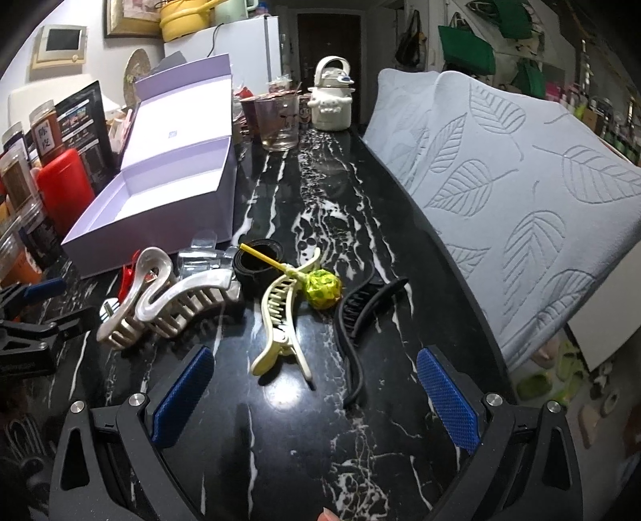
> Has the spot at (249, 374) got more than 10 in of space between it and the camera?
no
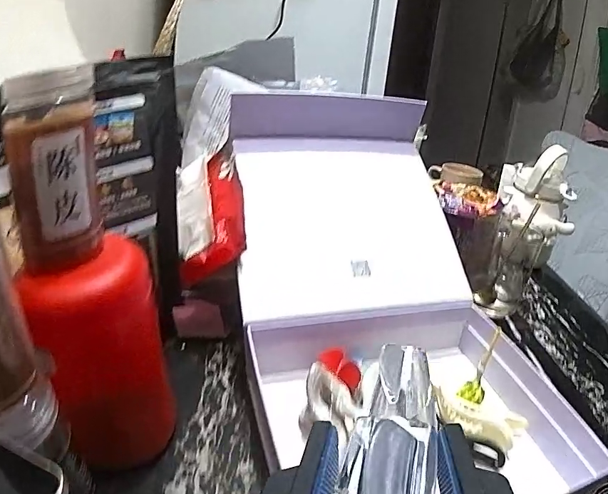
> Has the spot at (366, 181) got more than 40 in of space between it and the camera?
no
